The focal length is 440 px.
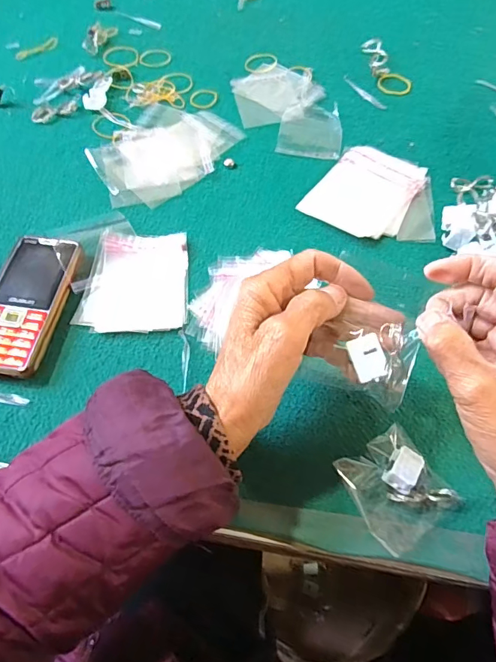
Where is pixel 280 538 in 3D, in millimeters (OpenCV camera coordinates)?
(21, 137, 292)

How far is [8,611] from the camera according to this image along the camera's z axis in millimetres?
232

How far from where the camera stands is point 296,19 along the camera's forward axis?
1.902 ft

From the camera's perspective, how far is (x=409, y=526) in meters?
0.28

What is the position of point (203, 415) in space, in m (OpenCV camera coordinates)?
(-0.025, 0.046, 0.243)

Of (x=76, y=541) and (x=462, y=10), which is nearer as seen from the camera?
(x=76, y=541)

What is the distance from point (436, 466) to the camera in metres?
0.31

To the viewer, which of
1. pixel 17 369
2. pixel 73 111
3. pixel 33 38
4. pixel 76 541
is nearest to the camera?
pixel 76 541

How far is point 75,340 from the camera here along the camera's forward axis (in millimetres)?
357

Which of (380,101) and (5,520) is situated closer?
(5,520)

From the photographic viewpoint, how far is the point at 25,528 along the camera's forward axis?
0.770ft

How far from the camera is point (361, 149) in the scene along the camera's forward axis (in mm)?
453

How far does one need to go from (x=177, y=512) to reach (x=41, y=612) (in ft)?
0.30

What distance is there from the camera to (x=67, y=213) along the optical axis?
0.42m

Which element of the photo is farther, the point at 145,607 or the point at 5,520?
the point at 145,607

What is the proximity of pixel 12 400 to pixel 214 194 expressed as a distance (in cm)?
25.6

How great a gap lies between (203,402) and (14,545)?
4.87 inches

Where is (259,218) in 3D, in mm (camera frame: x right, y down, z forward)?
(11, -106, 419)

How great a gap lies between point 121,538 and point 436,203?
389mm

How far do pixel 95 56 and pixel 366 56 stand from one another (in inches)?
13.08

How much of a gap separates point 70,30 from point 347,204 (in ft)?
1.44

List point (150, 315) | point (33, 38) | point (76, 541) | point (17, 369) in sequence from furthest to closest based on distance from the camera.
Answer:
point (33, 38), point (150, 315), point (17, 369), point (76, 541)

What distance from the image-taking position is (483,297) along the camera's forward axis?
0.838 ft
